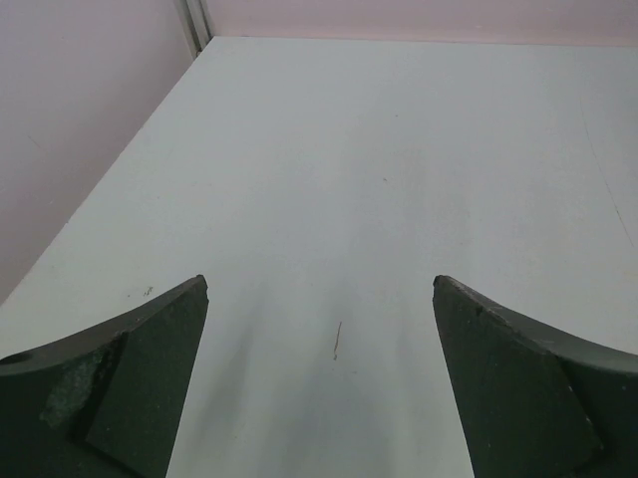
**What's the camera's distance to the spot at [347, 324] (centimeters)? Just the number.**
24.8

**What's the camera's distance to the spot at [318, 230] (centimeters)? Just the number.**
29.7

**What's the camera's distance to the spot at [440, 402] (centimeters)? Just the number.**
21.5

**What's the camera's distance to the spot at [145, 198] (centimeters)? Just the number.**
33.3

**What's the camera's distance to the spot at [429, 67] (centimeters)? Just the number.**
43.6

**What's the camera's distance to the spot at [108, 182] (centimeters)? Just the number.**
35.0

